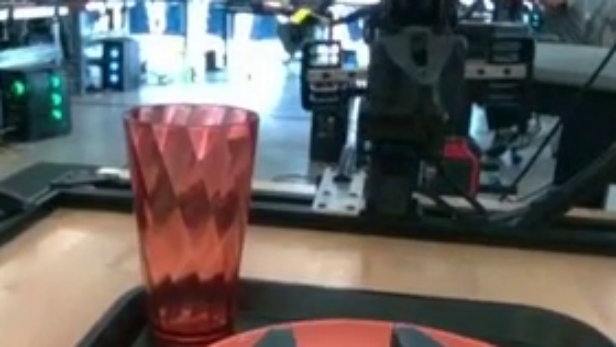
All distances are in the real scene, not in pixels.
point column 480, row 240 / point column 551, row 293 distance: 12.5 centimeters
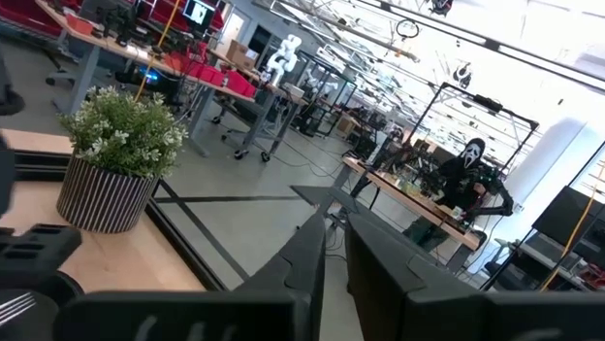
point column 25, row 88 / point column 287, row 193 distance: 270.1 centimeters
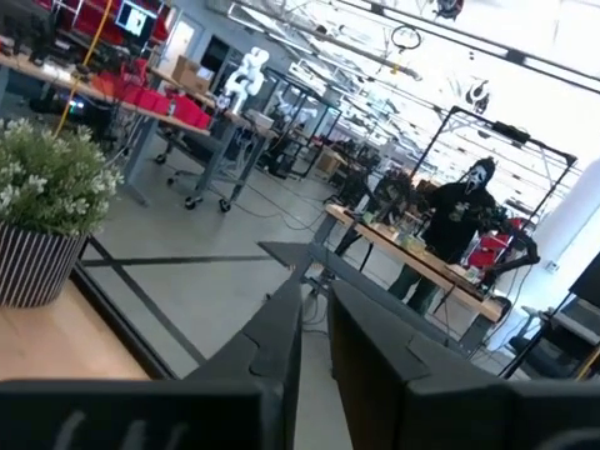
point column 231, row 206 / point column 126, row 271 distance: 240.1 centimeters
